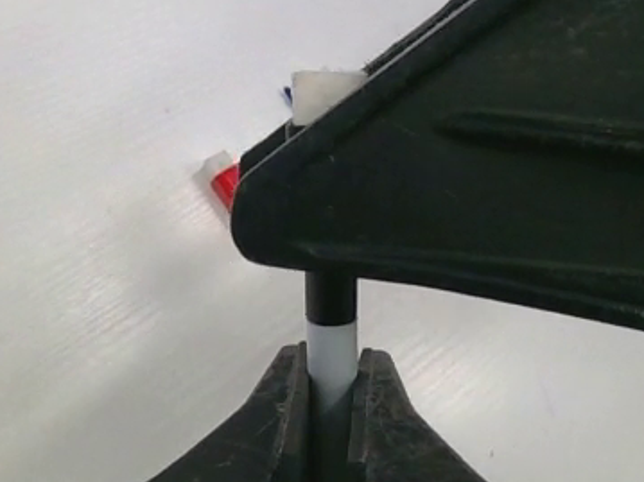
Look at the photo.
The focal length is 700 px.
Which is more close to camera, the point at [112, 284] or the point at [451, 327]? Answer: The point at [112, 284]
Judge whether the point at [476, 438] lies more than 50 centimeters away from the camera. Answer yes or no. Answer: No
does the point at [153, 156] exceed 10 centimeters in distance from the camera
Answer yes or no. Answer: Yes
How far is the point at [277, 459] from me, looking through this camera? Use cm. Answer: 8.5 centimeters
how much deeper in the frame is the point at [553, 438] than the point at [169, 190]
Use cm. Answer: 4.7 centimeters
